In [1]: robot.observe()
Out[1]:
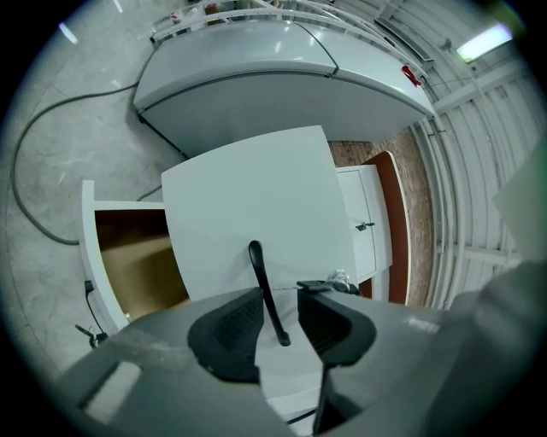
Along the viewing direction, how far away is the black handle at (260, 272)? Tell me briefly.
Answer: The black handle at (260, 272) sits 111mm from the camera.
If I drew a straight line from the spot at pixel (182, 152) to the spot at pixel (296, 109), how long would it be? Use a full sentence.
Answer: Measured in 3D, the distance from the spot at pixel (182, 152) to the spot at pixel (296, 109) is 621mm.
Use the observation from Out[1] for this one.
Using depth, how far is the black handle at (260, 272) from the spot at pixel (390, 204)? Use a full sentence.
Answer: Measured in 3D, the distance from the black handle at (260, 272) to the spot at pixel (390, 204) is 402mm.
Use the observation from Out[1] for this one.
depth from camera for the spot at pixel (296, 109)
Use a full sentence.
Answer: The camera is separated from the spot at pixel (296, 109) by 445mm.
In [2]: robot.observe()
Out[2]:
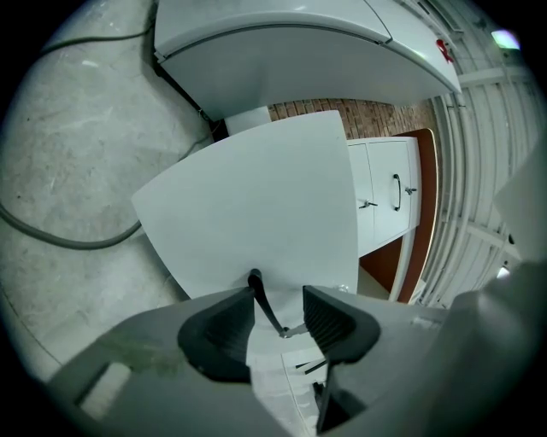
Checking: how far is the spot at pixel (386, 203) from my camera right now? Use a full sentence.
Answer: The spot at pixel (386, 203) lies at roughly 302mm from the camera.
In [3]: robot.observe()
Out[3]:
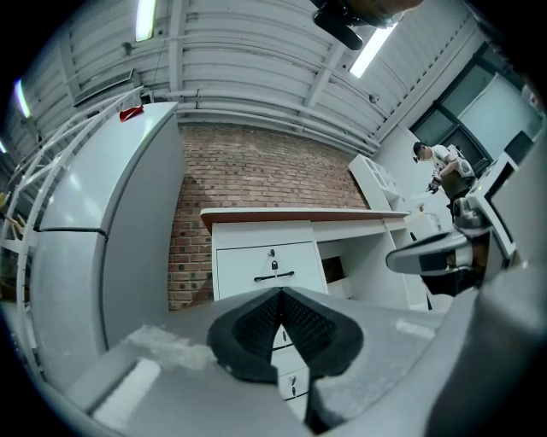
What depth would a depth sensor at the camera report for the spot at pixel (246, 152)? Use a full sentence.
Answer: Judging by eye, the spot at pixel (246, 152) is 1297mm from the camera.
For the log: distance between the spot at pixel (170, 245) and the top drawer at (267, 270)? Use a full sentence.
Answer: The top drawer at (267, 270) lies at a distance from the spot at pixel (170, 245) of about 781mm.
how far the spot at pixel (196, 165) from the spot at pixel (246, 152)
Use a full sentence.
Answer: distance from the spot at pixel (196, 165) to the spot at pixel (246, 152) is roughly 536mm
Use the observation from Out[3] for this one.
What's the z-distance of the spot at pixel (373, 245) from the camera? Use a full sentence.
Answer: The range from the camera to the spot at pixel (373, 245) is 658mm.
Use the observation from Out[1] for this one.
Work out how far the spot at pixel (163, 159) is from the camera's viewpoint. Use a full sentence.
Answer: Judging by eye, the spot at pixel (163, 159) is 408mm from the camera.
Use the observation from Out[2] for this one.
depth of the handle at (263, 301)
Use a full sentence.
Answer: The distance between the lens and the handle at (263, 301) is 110mm.
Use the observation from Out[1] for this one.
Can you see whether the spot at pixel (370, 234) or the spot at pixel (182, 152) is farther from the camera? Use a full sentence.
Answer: Seen from the camera, of the spot at pixel (370, 234) and the spot at pixel (182, 152) the further one is the spot at pixel (182, 152).
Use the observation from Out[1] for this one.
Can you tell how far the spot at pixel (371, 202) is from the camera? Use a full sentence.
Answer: The spot at pixel (371, 202) lies at roughly 312mm from the camera.
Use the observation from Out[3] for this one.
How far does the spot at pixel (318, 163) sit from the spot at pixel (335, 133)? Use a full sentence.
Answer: distance from the spot at pixel (335, 133) to the spot at pixel (318, 163) is roughly 817mm
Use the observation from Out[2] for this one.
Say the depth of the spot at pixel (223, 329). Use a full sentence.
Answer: The z-distance from the camera to the spot at pixel (223, 329) is 61mm.
